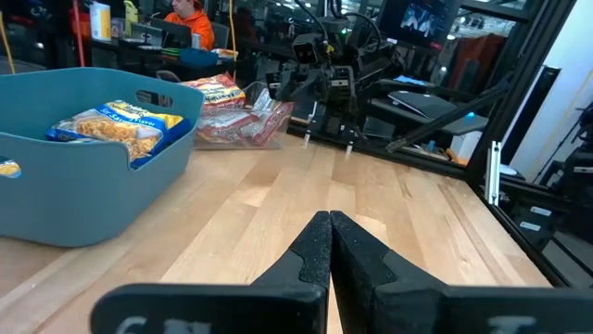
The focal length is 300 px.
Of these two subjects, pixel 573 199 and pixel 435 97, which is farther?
pixel 435 97

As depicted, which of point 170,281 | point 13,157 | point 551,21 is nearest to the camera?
point 13,157

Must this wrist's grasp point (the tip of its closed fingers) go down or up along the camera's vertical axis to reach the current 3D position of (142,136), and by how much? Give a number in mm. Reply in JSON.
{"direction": "up", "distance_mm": 64}

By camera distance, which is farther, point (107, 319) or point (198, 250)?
point (198, 250)

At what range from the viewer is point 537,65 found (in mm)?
613

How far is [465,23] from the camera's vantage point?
3.444m

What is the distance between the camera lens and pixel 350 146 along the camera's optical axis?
29.23 inches

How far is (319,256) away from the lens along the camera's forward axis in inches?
2.77

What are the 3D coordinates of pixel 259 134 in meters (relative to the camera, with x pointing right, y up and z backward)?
(-0.084, 0.075, -0.638)

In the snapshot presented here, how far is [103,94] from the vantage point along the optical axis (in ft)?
1.492

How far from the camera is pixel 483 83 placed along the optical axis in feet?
11.513

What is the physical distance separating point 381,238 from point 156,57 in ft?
6.679

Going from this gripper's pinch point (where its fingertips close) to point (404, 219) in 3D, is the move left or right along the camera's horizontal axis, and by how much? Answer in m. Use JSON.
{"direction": "right", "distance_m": 0.165}

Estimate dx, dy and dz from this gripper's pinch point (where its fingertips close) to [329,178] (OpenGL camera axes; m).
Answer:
(0.048, 0.004, -0.471)

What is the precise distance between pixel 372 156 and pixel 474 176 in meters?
0.249

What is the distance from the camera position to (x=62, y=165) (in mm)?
237

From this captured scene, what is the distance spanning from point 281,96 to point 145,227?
37.1 cm

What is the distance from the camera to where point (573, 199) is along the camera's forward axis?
71.0 cm

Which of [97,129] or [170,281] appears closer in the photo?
[170,281]

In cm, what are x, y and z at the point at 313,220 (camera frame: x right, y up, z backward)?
(0.5, -1.6, -9.7)

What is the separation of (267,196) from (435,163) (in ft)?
1.627

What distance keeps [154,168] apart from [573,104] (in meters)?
3.732

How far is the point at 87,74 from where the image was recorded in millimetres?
430

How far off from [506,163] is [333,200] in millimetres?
3359

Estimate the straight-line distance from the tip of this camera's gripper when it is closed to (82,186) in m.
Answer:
0.247

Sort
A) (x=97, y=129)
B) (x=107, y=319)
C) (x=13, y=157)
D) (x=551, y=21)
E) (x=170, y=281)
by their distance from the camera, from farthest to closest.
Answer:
1. (x=551, y=21)
2. (x=97, y=129)
3. (x=170, y=281)
4. (x=13, y=157)
5. (x=107, y=319)

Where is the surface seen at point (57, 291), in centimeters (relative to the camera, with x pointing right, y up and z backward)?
(-20.4, -10.2, -25.1)
